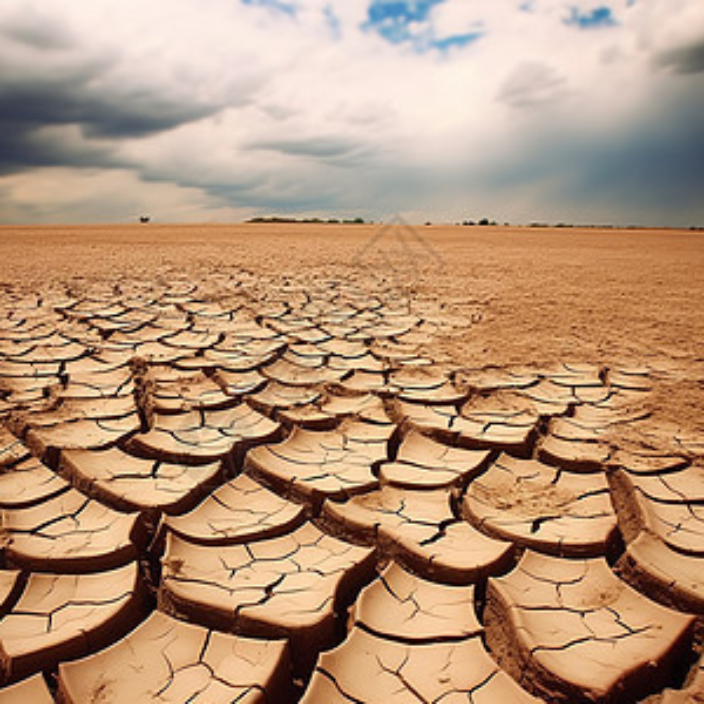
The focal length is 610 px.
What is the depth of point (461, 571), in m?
0.842
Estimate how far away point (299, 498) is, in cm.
103.8
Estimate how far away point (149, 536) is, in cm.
93.7
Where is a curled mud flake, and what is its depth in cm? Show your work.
Pixel: (266, 585)
Edge pixels: (160, 585), (367, 580)
Span in pixels = sqrt((367 - 160)**2 + (585 - 580)**2) = 207 px
Physical span ~ 28.0 cm
Depth = focal length * physical span / span in pixels = 610 * 28.0 / 207 = 82.5 cm
